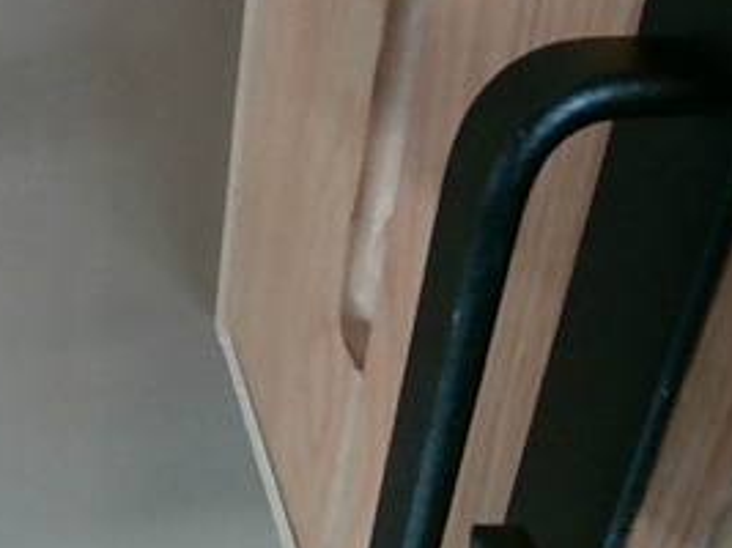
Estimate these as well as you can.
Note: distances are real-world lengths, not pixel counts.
- the spot at column 604, row 245 / the spot at column 185, row 272 distance: 31cm
- depth at the spot at column 379, row 253: 28cm
- which nearer the spot at column 681, row 36 or the spot at column 407, row 423: the spot at column 681, row 36
